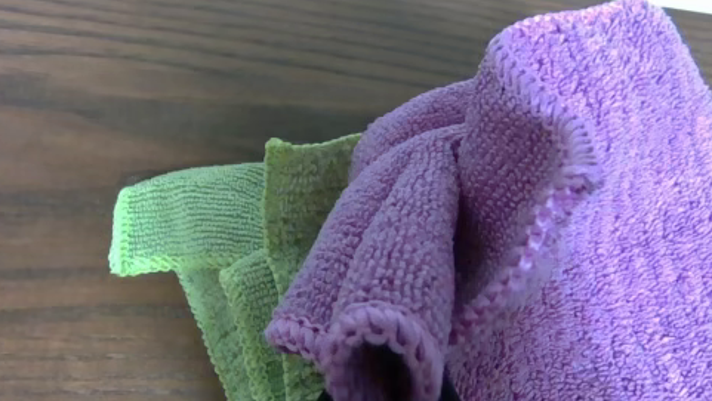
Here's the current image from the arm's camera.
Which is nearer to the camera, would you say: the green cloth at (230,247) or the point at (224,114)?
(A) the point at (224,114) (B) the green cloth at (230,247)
B
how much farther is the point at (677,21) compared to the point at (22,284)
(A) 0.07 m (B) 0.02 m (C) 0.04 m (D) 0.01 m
A
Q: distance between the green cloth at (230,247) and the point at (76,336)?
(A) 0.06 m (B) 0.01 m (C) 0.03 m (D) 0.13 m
A
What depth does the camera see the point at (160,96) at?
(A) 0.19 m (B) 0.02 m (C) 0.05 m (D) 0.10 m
A
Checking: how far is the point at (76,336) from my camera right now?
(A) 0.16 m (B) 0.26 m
A
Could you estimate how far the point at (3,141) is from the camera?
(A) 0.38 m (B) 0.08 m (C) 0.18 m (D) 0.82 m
C
